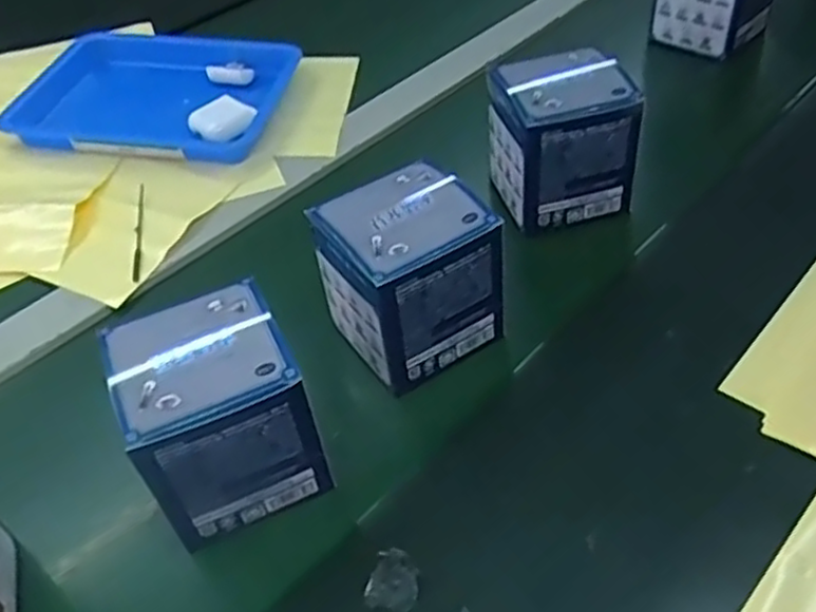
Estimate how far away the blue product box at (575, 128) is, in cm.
52.3
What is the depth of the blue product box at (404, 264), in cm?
44.2
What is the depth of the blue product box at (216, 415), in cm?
38.1
